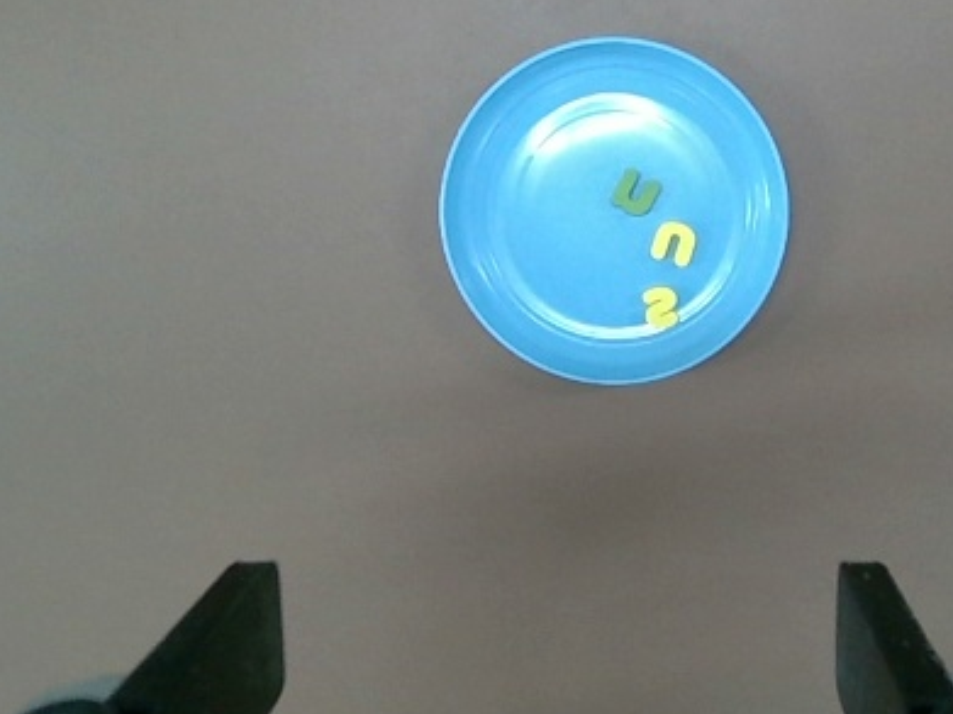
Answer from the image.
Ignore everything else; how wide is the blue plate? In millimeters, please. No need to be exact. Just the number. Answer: 197
